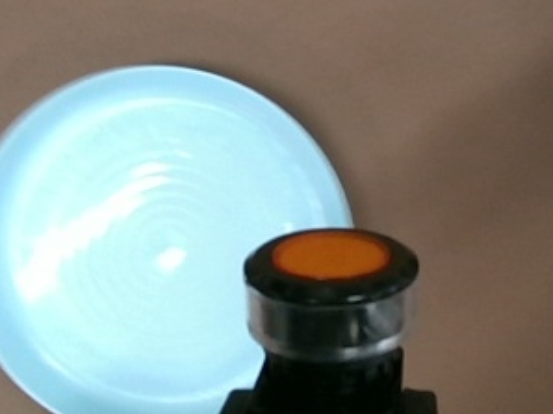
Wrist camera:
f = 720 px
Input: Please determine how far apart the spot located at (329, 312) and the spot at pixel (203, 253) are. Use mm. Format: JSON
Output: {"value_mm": 248}
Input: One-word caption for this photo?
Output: Plate
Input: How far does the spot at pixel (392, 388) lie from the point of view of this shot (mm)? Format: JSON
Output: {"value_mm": 136}
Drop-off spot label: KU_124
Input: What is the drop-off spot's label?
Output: KU_124
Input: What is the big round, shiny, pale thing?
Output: It is a light blue plate.
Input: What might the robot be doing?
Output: Reaching toward a plate
